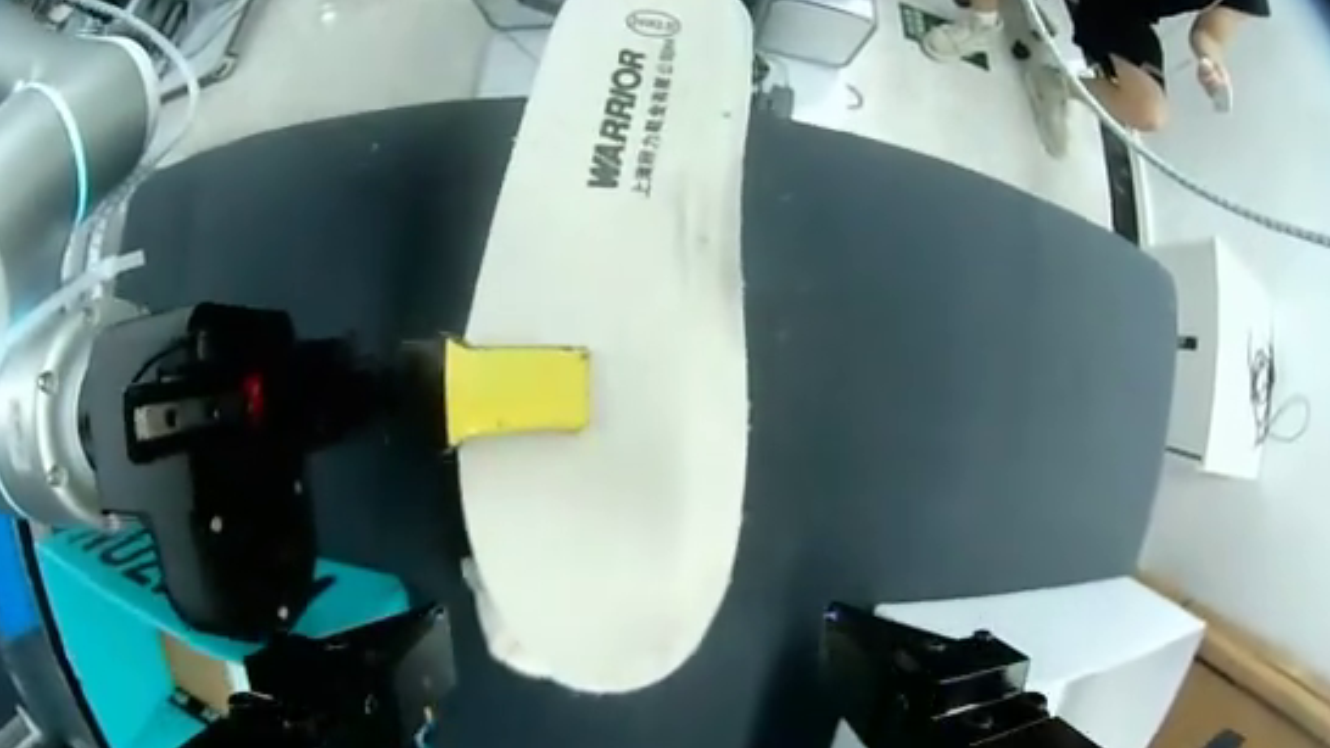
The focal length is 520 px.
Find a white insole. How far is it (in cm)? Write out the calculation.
Pixel: (600, 529)
Edge pixels: (468, 324), (740, 328)
Apparent span = √((740 - 468)² + (328 - 324)²) = 272 px
Physical span ≈ 7.7 cm
Depth = focal length × physical span / apparent span = 520 × 7.7 / 272 = 14.7 cm
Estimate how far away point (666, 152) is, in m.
0.134
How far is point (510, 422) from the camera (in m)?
0.127
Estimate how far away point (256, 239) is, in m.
0.328
